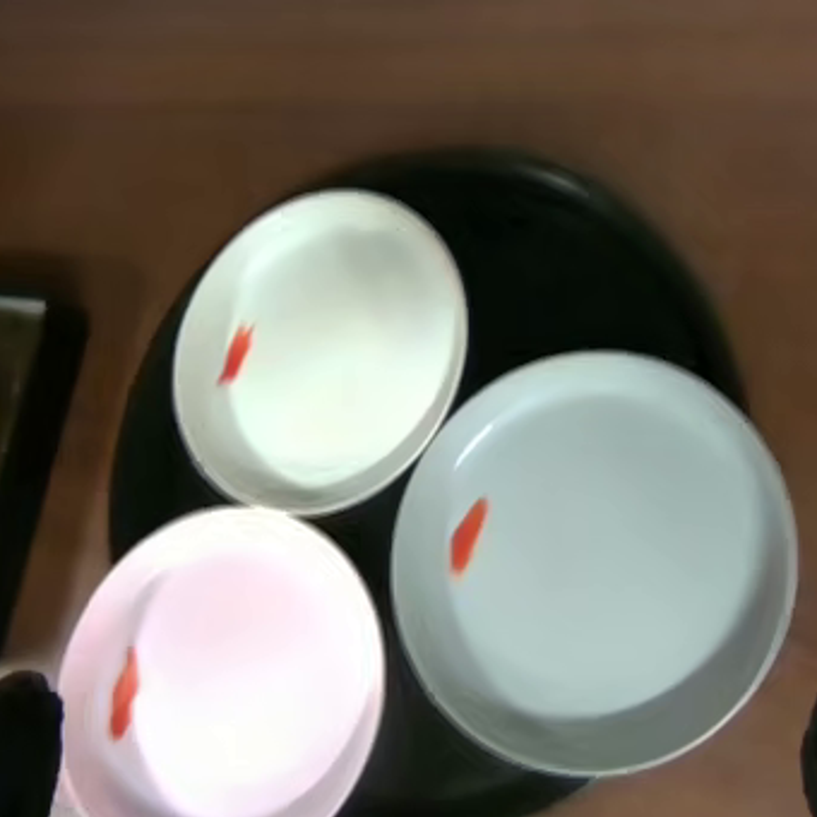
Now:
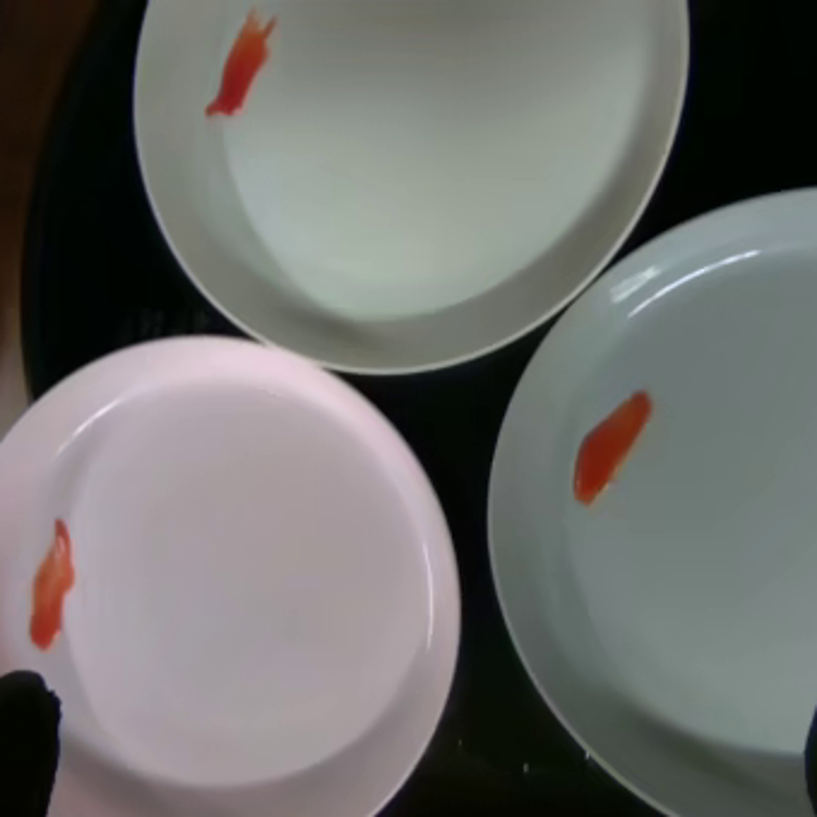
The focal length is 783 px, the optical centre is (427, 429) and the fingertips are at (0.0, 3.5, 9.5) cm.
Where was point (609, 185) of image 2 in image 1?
[443, 378]
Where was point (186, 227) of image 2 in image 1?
[208, 446]
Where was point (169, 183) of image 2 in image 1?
[195, 424]
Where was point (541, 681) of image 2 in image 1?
[442, 697]
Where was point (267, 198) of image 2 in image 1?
[256, 424]
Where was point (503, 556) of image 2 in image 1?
[409, 620]
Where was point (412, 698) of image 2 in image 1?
[359, 730]
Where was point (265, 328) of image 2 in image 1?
[254, 498]
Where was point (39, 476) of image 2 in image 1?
[116, 618]
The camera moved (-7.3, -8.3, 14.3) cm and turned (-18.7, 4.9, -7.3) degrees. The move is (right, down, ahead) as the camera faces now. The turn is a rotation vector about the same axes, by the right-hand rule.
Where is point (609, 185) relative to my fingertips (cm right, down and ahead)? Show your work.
Match in image 1: (443, 378)
Lens distortion: small
Corrected for the turn = (443, 378) rotated by (18.7, -4.9, 7.3) degrees = (398, 104)
Parallax in x = 398 - 609 = -211 px
Pixels from centre = 398 - 427 = -29 px
Depth = (focal length * move right - pixels from centre * move ahead) / parallax = (783 * (-7.3) - (-29) * 14.3) / (-211) = (-5715.9 - (-414.7)) / (-211) = -5301.2 / (-211) = 25.1 cm
Right of the camera = (x - centre x) * depth / focal length = (609 - 427) * 25.1 / 783 = 5.8 cm
Down from the camera = (y - centre y) * depth / focal length = (185 - 429) * 25.1 / 783 = -7.8 cm
From the fingertips = (right, down, depth) - fingertips = (5.8, -7.8, 25.1) - (0.0, 3.5, 9.5) = (5.8, -11.3, 15.6) cm
Between the fingers? no
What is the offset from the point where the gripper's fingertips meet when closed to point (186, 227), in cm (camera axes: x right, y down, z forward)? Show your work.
Match in image 1: (208, 446)
Lens distortion: small
Corrected for the turn = (208, 446) rotated by (18.7, -4.9, 7.3) degrees = (136, 144)
Parallax in y = 144 - 227 = -83 px
Pixels from centre = 144 - 429 = -285 px
Depth = (focal length * move down - pixels from centre * move ahead) / parallax = (783 * (-8.3) - (-285) * 14.3) / (-83) = (-6498.9 - (-4075.5)) / (-83) = -2423.4 / (-83) = 29.2 cm
Right of the camera = (x - centre x) * depth / focal length = (186 - 427) * 29.2 / 783 = -9.0 cm
Down from the camera = (y - centre y) * depth / focal length = (227 - 429) * 29.2 / 783 = -7.5 cm
From the fingertips = (right, down, depth) - fingertips = (-9.0, -7.5, 29.2) - (0.0, 3.5, 9.5) = (-9.0, -11.0, 19.7) cm
Between the fingers? no
